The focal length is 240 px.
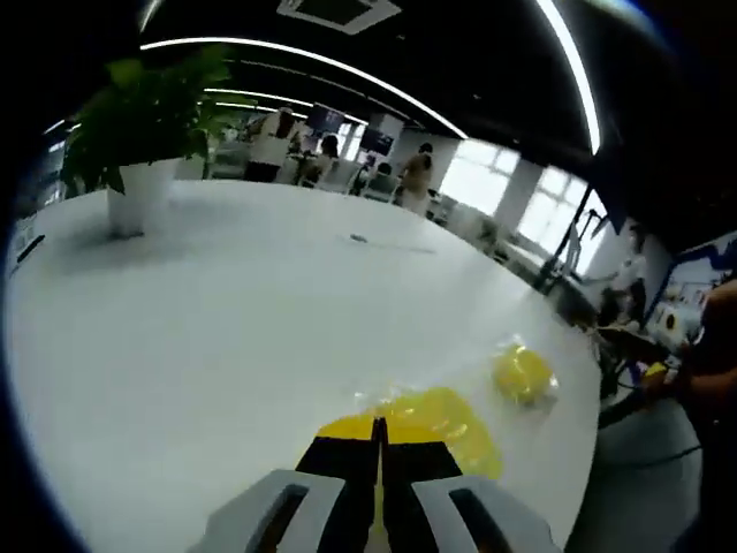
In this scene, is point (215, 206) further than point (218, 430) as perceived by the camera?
Yes

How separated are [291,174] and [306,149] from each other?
1.491ft

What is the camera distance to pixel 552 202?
11.258 feet

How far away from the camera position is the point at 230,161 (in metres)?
2.11

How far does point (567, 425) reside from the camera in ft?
0.74

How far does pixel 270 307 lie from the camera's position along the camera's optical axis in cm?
24.4

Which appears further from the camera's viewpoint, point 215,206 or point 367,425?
point 215,206

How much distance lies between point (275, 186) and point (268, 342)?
2.603ft

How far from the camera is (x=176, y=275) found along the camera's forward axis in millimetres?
217

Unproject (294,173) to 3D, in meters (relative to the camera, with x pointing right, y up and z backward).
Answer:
(-1.059, 1.547, -2.573)

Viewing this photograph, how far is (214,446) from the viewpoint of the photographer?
0.353 ft

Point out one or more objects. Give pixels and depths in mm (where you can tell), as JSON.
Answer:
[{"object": "flat rectangular yellow silicone block", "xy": [443, 423]}, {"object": "white round tabletop", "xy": [229, 334], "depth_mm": 191}]

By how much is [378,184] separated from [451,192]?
8.592ft

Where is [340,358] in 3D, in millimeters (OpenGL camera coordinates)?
(-38, -55, -221)

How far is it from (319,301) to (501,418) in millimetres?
249

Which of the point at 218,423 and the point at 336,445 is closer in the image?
the point at 336,445

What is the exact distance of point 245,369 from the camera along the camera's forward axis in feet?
0.56

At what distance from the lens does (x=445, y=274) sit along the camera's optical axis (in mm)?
533
